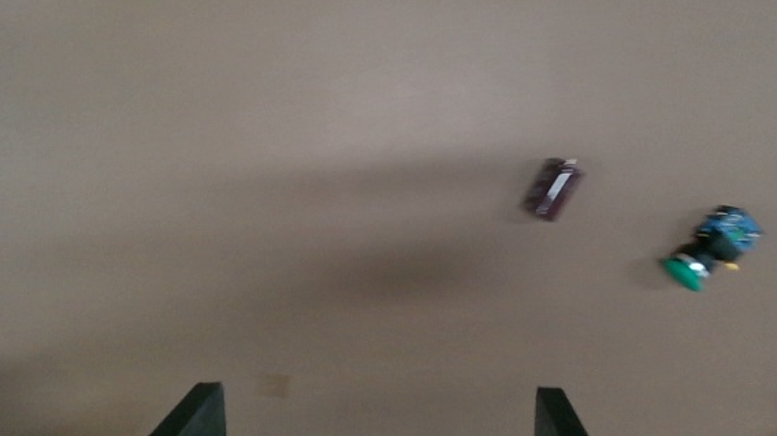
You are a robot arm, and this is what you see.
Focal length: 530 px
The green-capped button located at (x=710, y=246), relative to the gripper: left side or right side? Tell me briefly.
Relative to the end effector, the green-capped button located at (x=710, y=246) falls on the right.

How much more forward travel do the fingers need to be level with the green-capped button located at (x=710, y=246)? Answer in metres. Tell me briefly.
The gripper's remaining advance to be level with the green-capped button located at (x=710, y=246) is 0.296m.

